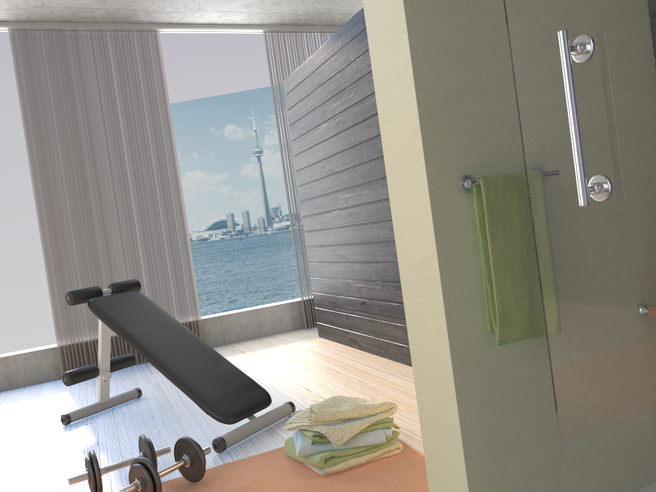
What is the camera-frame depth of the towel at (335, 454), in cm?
225.6
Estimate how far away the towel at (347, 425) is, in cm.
229.6
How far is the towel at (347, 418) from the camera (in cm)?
226.9
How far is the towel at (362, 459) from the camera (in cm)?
225.7
